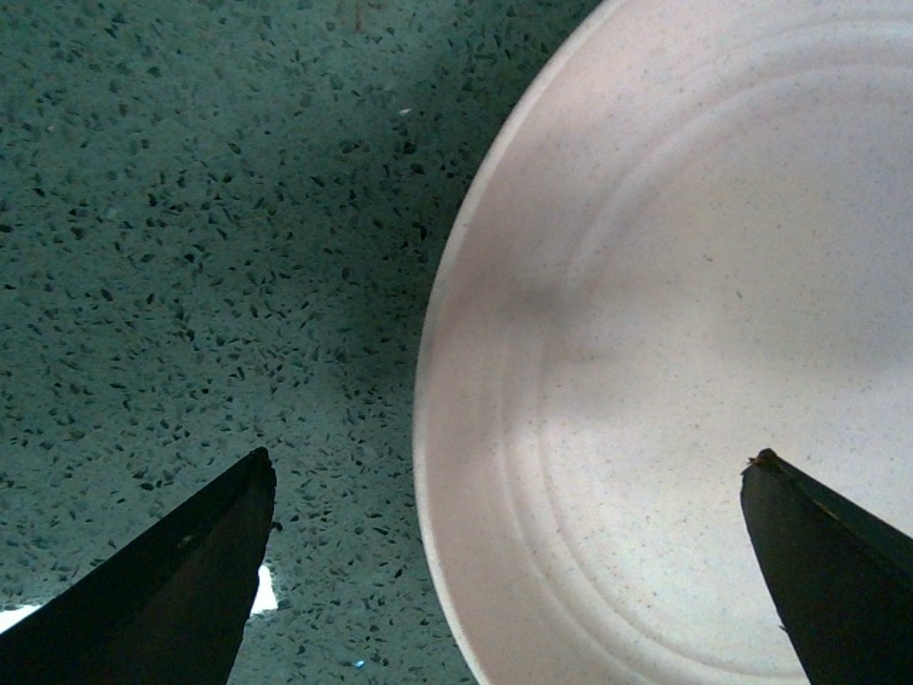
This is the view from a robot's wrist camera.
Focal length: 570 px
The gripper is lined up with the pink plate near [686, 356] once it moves 1.8 inches right and 0.0 inches up.
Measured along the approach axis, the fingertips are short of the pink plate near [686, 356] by 1.6 inches.
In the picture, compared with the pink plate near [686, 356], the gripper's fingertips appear lower.
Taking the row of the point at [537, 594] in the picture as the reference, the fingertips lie above it.
